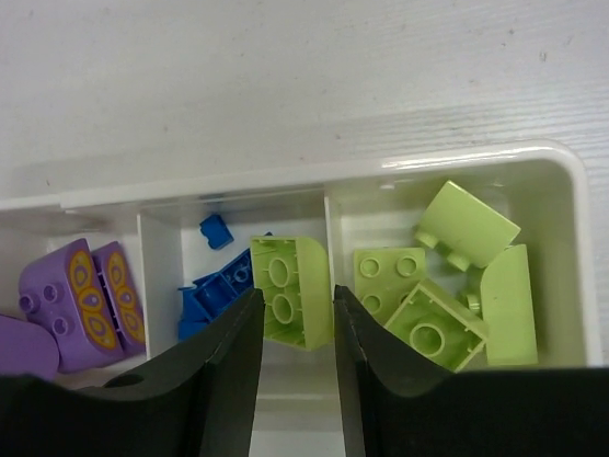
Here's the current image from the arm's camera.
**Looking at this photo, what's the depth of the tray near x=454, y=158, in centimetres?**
15.4 cm

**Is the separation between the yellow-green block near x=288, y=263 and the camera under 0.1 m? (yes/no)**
no

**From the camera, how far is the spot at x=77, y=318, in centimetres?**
20.4 cm

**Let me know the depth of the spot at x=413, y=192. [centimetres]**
17.9 cm

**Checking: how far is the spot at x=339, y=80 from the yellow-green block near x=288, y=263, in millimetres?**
107 mm

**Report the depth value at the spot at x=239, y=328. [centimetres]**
10.5 cm

